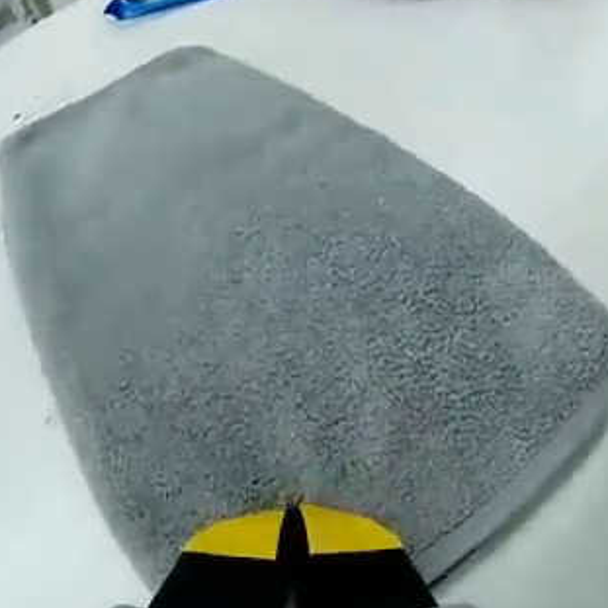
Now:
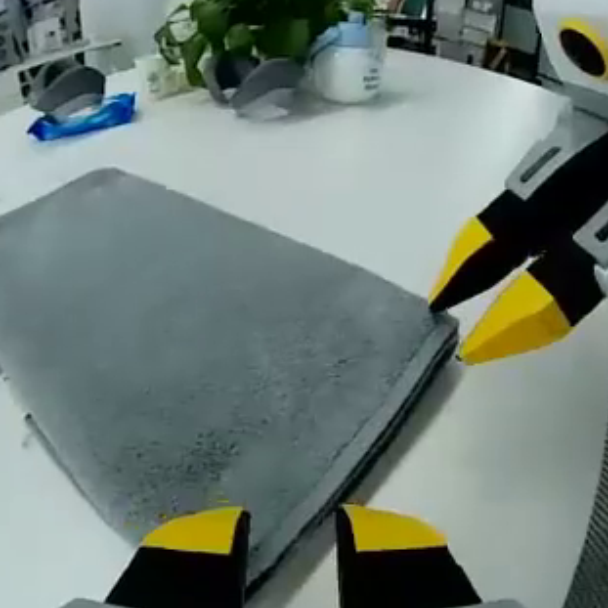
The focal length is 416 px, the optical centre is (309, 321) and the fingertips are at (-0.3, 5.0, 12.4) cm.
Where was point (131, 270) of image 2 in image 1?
[202, 189]
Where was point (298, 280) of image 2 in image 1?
[424, 223]
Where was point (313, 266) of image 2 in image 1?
[448, 207]
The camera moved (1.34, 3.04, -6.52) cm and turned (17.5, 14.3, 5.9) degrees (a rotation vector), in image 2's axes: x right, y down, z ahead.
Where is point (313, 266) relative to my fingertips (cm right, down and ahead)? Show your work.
Match in image 1: (448, 207)
Lens distortion: too large to triangulate
Depth ≈ 24.3 cm
Right of the camera = (x - centre x) · depth / focal length = (313 - 309) · 24.3 / 416 = 0.2 cm
Down from the camera = (y - centre y) · depth / focal length = (266 - 321) · 24.3 / 416 = -3.2 cm
Offset = (right, down, depth) - fingertips = (0.2, -3.2, 24.3) - (-0.3, 5.0, 12.4) = (0.5, -8.2, 11.9) cm
Would closing now pinch that exact spot? no
